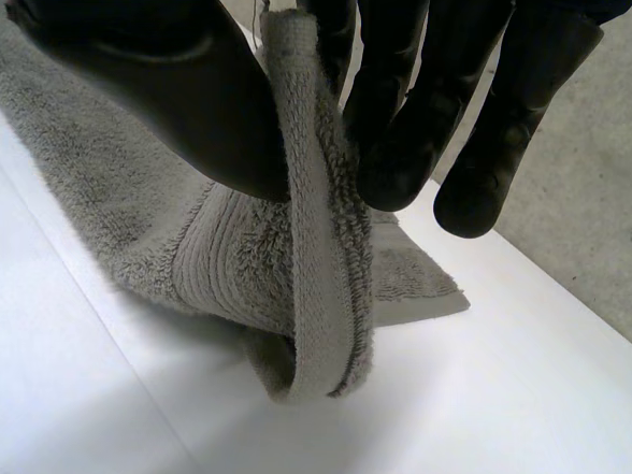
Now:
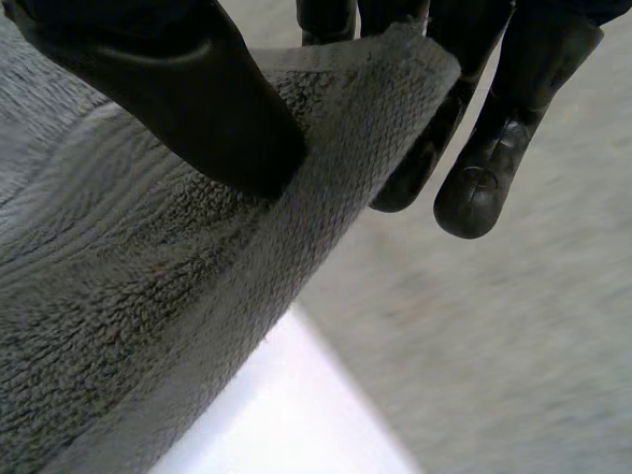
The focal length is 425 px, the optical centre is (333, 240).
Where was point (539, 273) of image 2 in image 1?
out of view
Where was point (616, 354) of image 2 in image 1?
out of view
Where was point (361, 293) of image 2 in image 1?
[597, 221]
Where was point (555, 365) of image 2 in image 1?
out of view
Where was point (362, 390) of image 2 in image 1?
[622, 327]
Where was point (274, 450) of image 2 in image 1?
[561, 358]
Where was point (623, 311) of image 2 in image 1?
out of view
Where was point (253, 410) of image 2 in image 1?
[526, 323]
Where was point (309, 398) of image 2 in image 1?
[571, 325]
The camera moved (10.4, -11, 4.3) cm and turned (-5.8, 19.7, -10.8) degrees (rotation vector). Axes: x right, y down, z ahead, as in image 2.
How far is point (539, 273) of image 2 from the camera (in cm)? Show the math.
Same point in image 1: out of view, so can't triangulate
Depth ≈ 50.5 cm
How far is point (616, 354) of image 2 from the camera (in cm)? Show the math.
Same point in image 1: out of view, so can't triangulate
Depth ≈ 49.5 cm
